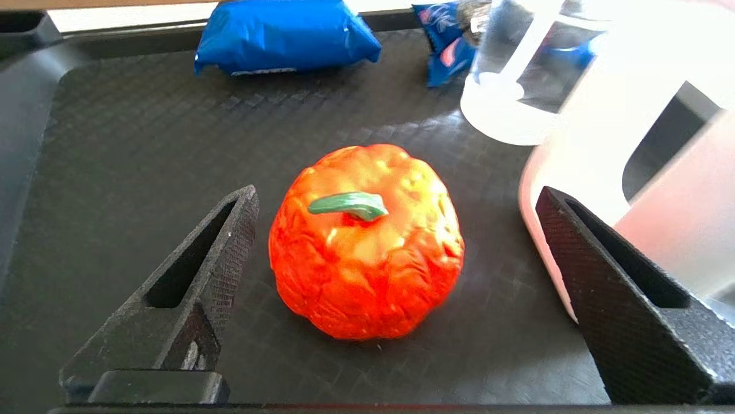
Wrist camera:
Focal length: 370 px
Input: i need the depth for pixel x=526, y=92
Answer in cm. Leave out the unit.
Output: 20.7
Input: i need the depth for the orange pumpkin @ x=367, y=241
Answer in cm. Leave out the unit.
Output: 12.4
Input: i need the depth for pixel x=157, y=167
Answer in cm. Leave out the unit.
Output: 20.3
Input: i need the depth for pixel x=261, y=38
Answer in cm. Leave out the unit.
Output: 22.2
